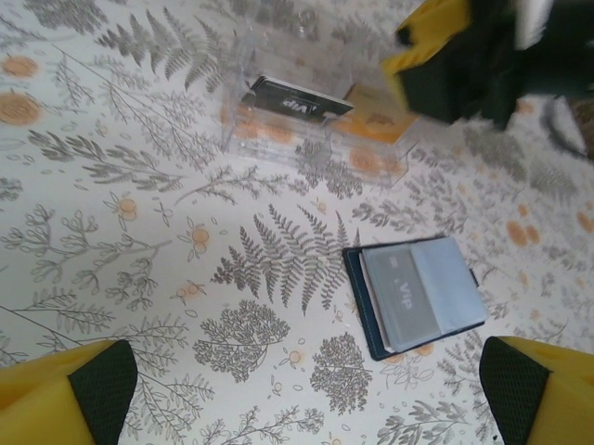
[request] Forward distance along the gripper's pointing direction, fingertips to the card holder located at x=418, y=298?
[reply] 21.8 cm
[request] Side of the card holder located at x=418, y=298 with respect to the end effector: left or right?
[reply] right
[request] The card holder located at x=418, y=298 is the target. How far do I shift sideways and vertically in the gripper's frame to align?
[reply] right by 11.3 cm, down by 14.9 cm
